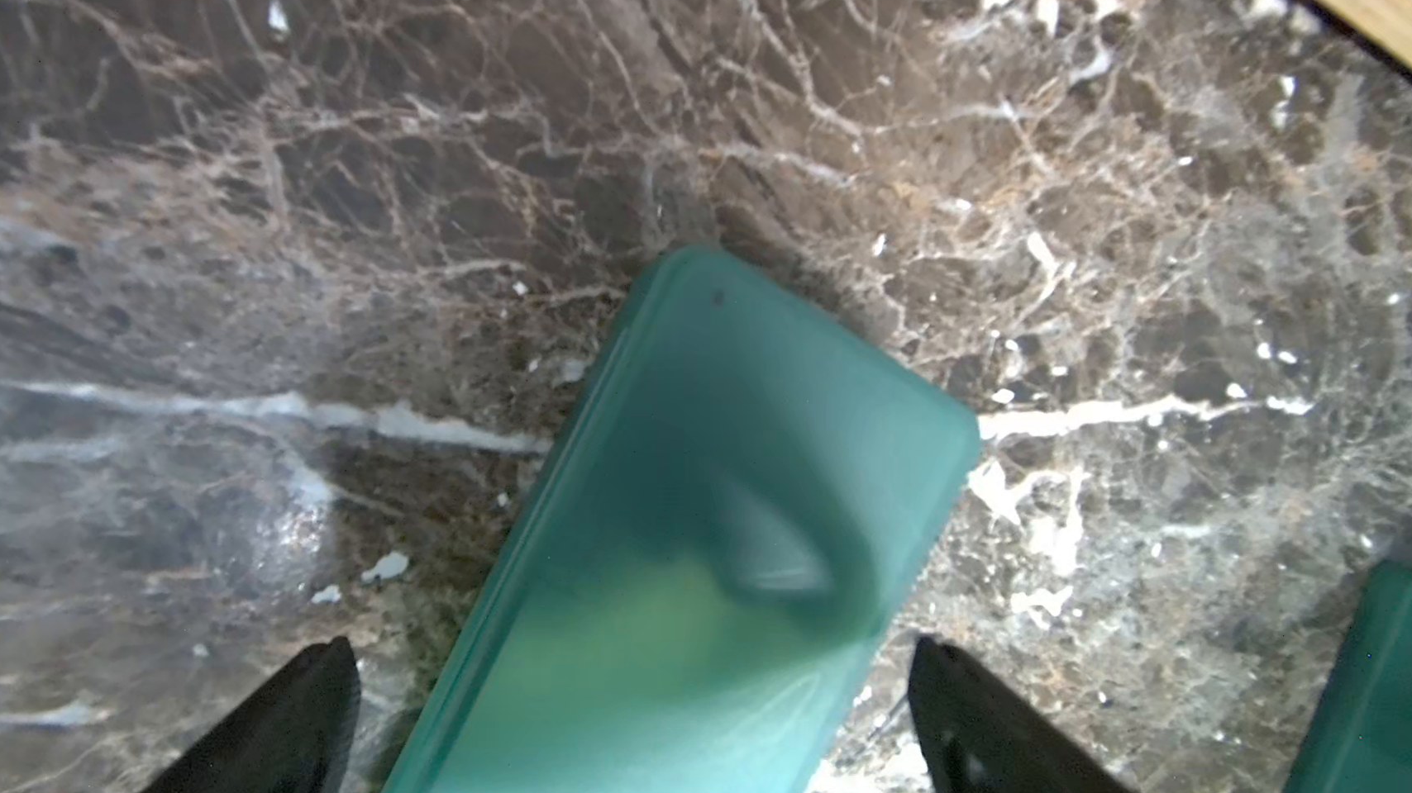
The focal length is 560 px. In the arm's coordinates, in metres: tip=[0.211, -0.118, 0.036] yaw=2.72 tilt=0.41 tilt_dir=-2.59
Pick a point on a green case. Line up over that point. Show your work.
Green case: at (720, 541)
Spot straight below the gripper: (646, 672)
Offset right in the picture ≈ 0.013 m
Offset up in the picture ≈ 0.021 m
Picture right, in the arm's axes = (cos(yaw), sin(yaw)) = (cos(2.72), sin(2.72)) = (-0.912, 0.409)
Picture up, in the arm's axes = (-sin(yaw), cos(yaw)) = (-0.409, -0.912)
Move = offset right · picture right + offset up · picture up = 0.013 · (-0.912, 0.409) + 0.021 · (-0.409, -0.912) = (-0.020, -0.014) m
Target = tip + move = (0.211, -0.118) + (-0.020, -0.014) = (0.191, -0.132) m
Length of the move = √((-0.020)² + (-0.014)²) = 0.024 m
Lined up before moving (within 0.02 m)? 0.024 ≥ 0.02, so no
